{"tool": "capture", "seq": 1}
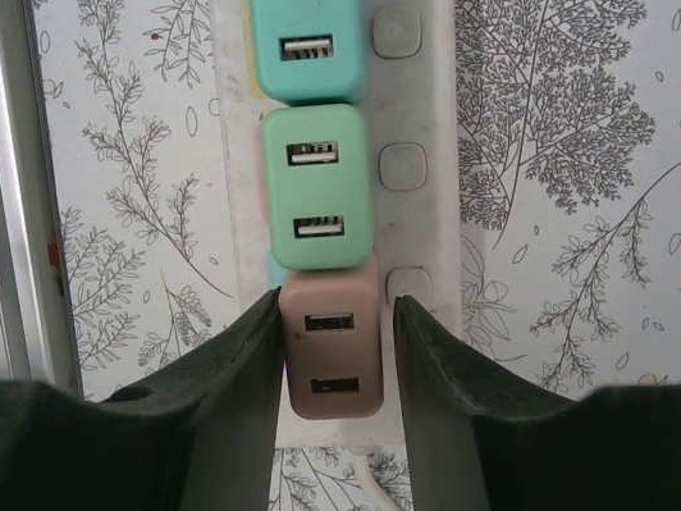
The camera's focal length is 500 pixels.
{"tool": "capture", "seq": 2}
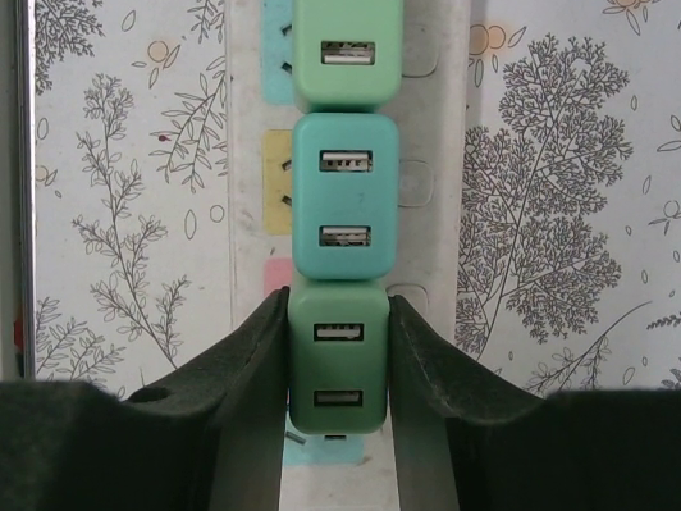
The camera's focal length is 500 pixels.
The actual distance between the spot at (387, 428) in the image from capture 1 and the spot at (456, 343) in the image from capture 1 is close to 9.3 centimetres.
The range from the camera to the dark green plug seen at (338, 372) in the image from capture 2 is 12.7 centimetres.
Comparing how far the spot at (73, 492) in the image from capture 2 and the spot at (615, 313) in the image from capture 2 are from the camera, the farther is the spot at (615, 313) in the image from capture 2.
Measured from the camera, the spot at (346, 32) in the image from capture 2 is 11.2 centimetres away.
